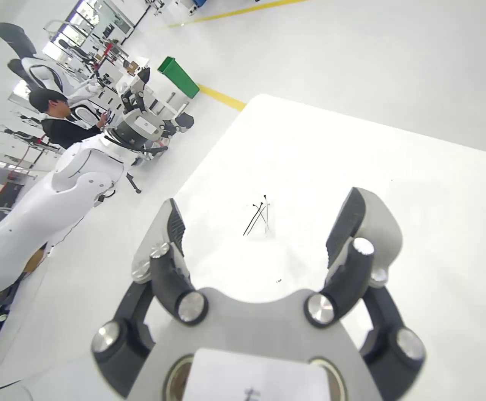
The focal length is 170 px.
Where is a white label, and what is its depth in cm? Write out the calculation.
Position in the image: (258, 376)
Opposite edges: (189, 374), (327, 374)
Size in the image = 327 - 189 = 138 px
Physical size: about 3.5 cm
Distance = focal length * physical size / size in the image = 170 * 3.5 / 138 = 4.3 cm
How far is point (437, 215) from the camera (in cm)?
25.7
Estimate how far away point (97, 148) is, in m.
0.360
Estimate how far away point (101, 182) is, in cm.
37.3
